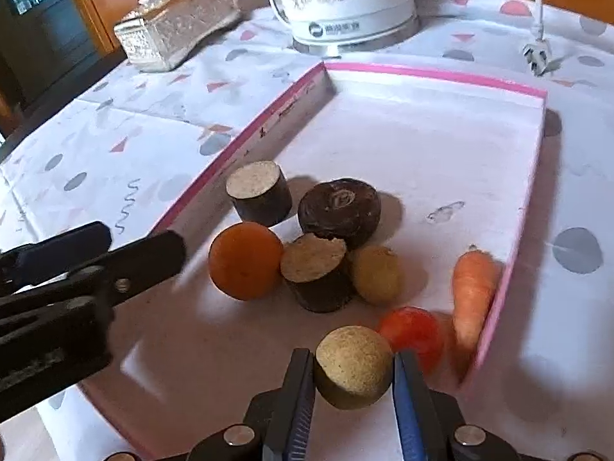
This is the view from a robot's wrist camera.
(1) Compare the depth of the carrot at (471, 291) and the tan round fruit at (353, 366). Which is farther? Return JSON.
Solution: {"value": "carrot"}
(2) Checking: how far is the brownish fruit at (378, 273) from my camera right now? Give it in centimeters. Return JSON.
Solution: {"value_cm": 17.8}
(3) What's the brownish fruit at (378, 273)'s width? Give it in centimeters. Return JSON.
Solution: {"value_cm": 2.4}
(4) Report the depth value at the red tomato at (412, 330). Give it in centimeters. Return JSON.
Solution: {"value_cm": 15.6}
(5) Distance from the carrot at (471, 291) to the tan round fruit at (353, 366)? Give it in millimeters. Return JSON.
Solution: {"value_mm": 79}
